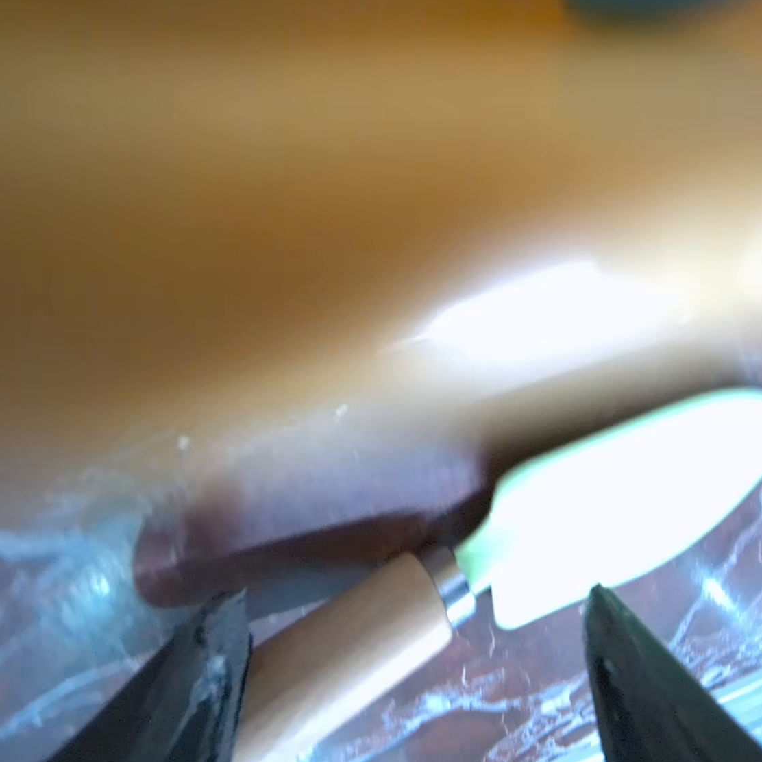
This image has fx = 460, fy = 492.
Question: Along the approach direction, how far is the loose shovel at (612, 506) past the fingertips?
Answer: 3.7 centimetres.

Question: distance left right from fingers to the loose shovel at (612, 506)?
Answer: Right: 5.7 centimetres.

